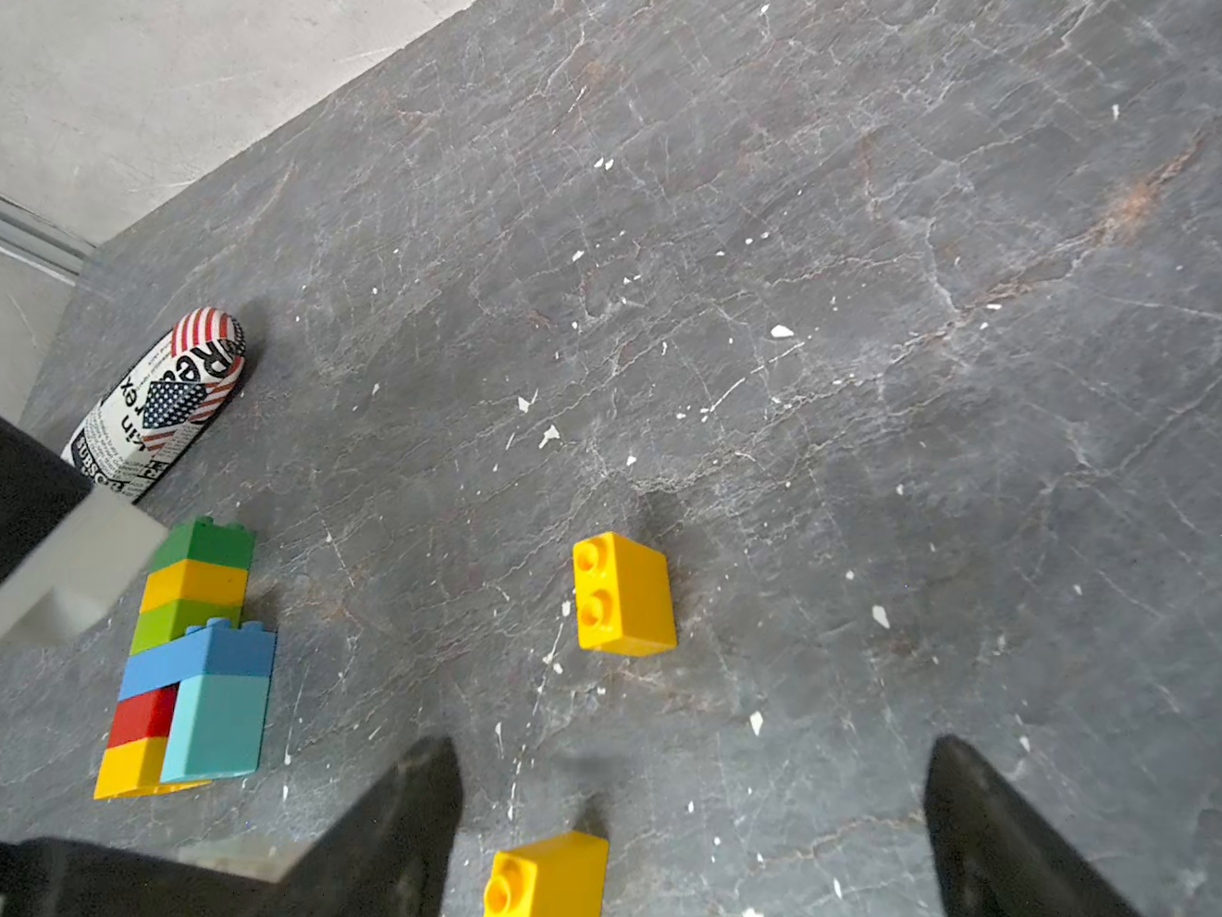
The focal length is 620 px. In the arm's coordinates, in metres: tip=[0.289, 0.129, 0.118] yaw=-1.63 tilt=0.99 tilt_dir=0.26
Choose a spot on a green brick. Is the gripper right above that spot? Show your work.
Green brick: at (210, 543)
Spot straight below the gripper: (859, 753)
Offset right in the image ~ -0.321 m
Offset up in the image ~ 0.084 m
Image right, in the arm's axes = (cos(yaw), sin(yaw)) = (cos(-1.63), sin(-1.63)) = (-0.059, -0.998)
Image up, in the arm's axes = (-sin(yaw), cos(yaw)) = (0.998, -0.059)
Move = offset right * image right + offset up * image up = -0.321 * (-0.059, -0.998) + 0.084 * (0.998, -0.059) = (0.103, 0.315) m
Target = tip + move = (0.289, 0.129) + (0.103, 0.315) = (0.392, 0.444) m
Length of the move = sqrt(0.103**2 + 0.315**2) = 0.331 m
Lined up (within 0.02 m)? 0.331 >= 0.02, so no
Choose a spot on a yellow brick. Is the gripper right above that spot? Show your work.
Yellow brick: at (623, 575)
Spot straight below the gripper: (859, 753)
Offset right in the image ~ -0.063 m
Offset up in the image ~ 0.047 m
Image right, in the arm's axes = (cos(yaw), sin(yaw)) = (cos(-1.63), sin(-1.63)) = (-0.059, -0.998)
Image up, in the arm's axes = (-sin(yaw), cos(yaw)) = (0.998, -0.059)
Move = offset right * image right + offset up * image up = -0.063 * (-0.059, -0.998) + 0.047 * (0.998, -0.059) = (0.051, 0.060) m
Target = tip + move = (0.289, 0.129) + (0.051, 0.060) = (0.340, 0.189) m
Length of the move = sqrt(0.051**2 + 0.060**2) = 0.079 m
Lined up (within 0.02 m)? 0.079 >= 0.02, so no
